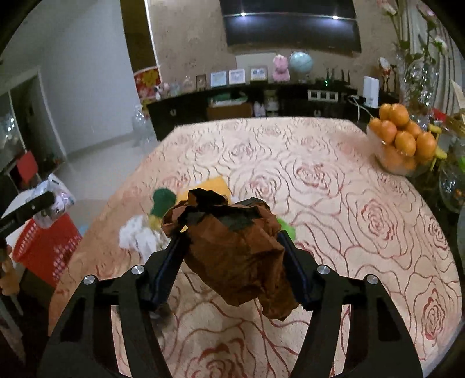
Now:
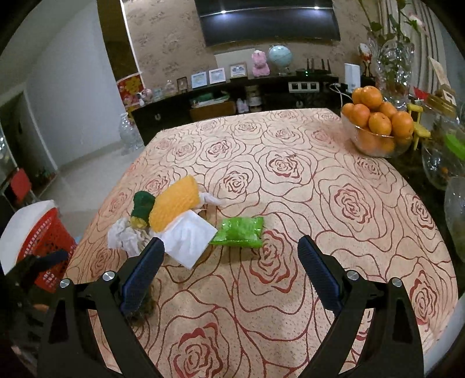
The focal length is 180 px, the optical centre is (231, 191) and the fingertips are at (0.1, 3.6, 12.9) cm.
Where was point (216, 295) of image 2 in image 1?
[244, 308]
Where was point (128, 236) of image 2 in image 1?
[145, 237]
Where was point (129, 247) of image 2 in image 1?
[144, 249]
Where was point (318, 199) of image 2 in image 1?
[346, 212]
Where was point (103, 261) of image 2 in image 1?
[111, 259]
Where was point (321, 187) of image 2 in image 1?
[349, 201]
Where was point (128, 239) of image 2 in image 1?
[144, 240]
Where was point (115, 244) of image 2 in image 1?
[128, 244]
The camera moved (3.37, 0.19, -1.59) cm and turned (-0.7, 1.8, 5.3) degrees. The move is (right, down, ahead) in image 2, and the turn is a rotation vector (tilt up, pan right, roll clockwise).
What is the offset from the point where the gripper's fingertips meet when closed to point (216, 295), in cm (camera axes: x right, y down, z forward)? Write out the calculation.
Same point in image 1: (244, 308)
Lens distortion: too large to triangulate
Depth by eye ≈ 16.7 cm
Right of the camera ≈ -1.5 cm
Down from the camera ≈ 11.0 cm
From the fingertips = (right, down, depth) - fingertips = (-1.5, 11.0, 16.7) - (0.1, 3.6, 12.9) = (-1.6, 7.4, 3.8) cm
Is that point where the fingertips would close? no
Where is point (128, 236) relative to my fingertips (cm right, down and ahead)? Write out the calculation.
Same point in image 1: (145, 237)
Lens distortion: too large to triangulate
Depth by eye ≈ 20.1 cm
Right of the camera ≈ -13.4 cm
Down from the camera ≈ 5.9 cm
From the fingertips = (right, down, depth) - fingertips = (-13.4, 5.9, 20.1) - (0.1, 3.6, 12.9) = (-13.5, 2.3, 7.2) cm
Is that point where the fingertips would close? no
